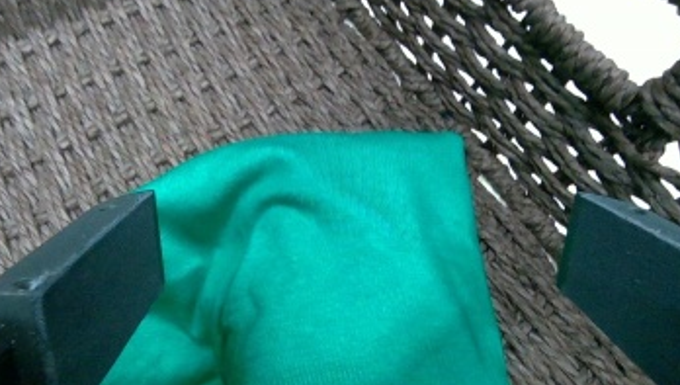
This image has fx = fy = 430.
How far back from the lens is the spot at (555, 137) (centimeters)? 14.9 cm.
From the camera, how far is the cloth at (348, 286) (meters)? 0.107 m.
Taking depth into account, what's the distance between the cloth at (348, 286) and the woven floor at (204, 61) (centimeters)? 13.2 cm.
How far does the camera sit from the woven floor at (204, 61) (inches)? 7.4 in.
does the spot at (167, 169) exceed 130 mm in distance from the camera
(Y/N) Y.
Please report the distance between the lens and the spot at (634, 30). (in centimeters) 22.3 cm.
